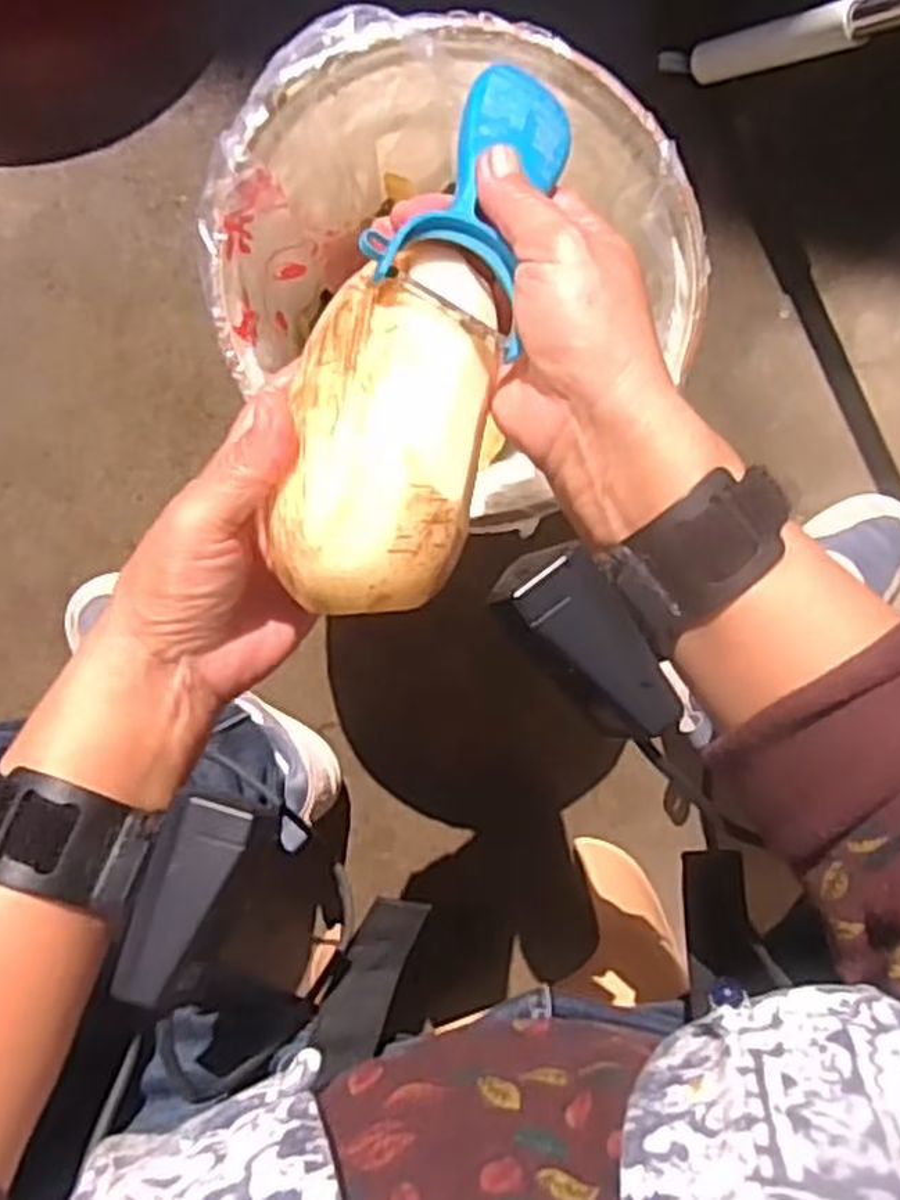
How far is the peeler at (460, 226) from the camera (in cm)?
35.8
